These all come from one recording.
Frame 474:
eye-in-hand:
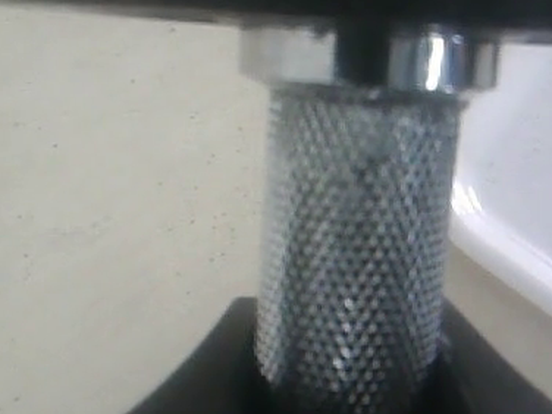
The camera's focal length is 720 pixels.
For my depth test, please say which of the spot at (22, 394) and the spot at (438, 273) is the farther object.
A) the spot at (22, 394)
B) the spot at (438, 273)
A)
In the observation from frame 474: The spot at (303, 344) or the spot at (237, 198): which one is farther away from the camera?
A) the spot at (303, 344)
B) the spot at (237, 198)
B)
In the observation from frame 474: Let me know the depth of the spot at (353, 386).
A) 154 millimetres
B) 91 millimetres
B)
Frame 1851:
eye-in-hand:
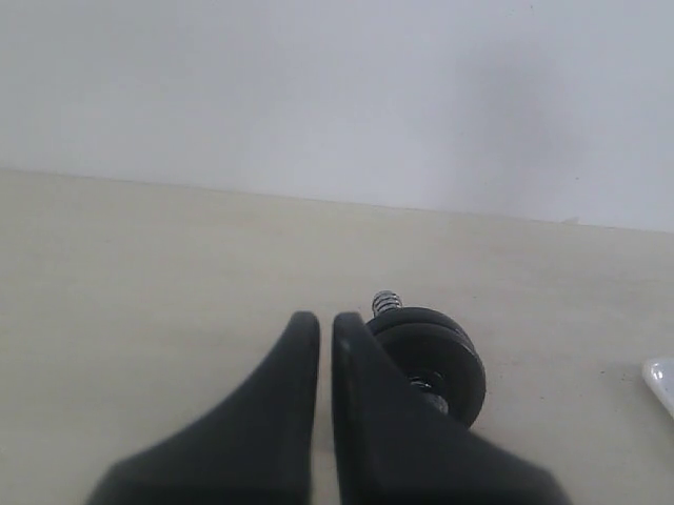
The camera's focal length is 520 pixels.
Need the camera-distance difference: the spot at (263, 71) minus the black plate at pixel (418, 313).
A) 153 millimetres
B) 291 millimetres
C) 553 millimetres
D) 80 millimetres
B)
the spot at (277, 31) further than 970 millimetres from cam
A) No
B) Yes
A)
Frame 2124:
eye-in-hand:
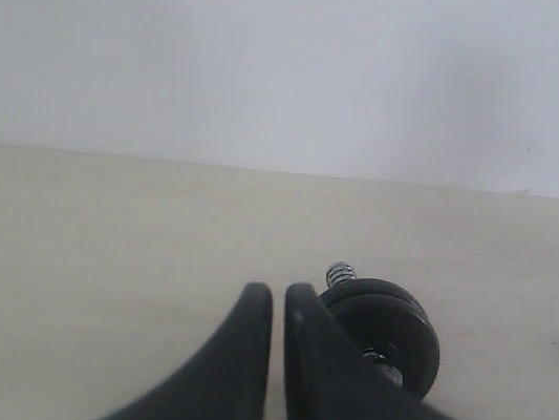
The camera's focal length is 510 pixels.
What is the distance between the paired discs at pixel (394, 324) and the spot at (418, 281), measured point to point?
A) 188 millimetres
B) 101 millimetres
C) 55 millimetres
A)
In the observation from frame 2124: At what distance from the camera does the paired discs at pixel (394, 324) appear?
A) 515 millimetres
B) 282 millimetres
B)
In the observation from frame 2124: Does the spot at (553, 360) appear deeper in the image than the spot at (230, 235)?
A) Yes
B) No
B)
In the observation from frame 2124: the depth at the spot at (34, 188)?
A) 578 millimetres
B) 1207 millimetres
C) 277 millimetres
A)
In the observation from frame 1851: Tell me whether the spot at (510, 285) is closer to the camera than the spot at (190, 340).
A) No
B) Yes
A)
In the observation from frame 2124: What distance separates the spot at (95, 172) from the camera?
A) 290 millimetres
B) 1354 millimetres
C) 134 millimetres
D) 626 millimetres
D)
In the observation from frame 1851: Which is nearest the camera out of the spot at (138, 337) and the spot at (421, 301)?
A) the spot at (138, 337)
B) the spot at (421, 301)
A)
